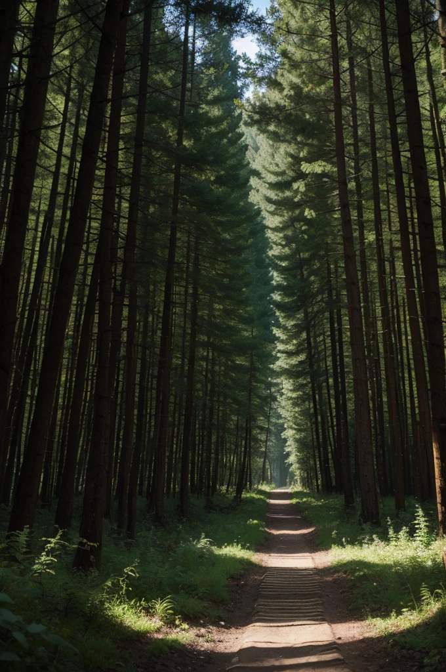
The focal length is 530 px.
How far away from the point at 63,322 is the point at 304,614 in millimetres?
5683

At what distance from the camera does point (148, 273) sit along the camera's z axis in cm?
1458

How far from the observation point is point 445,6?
7.39 metres

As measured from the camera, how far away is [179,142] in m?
15.4

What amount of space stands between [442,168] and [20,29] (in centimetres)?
994

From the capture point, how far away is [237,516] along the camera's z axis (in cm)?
2342

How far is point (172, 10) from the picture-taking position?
32.4 feet

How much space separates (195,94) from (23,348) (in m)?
12.3

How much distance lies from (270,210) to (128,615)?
22276mm

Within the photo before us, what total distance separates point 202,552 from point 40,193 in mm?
13117

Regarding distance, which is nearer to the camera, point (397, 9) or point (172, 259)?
point (397, 9)

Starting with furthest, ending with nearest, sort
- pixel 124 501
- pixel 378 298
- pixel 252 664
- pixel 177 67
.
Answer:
1. pixel 378 298
2. pixel 177 67
3. pixel 124 501
4. pixel 252 664

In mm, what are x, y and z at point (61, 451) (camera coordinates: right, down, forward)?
(-4957, 3529, 16391)

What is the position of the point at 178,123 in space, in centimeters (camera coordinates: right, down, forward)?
(-121, -583, 1463)

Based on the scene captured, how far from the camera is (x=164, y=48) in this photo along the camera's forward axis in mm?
15125

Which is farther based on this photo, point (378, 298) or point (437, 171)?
point (378, 298)

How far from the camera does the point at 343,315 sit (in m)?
26.1

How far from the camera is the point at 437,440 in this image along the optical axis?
743 centimetres

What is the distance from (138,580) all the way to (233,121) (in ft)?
68.2

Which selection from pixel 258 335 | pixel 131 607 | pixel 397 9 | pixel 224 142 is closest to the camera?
pixel 131 607

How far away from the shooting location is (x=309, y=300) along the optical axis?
75.2 feet

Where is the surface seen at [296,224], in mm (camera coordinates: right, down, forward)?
(2821, -4275, 20438)

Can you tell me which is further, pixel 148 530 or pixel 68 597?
pixel 148 530
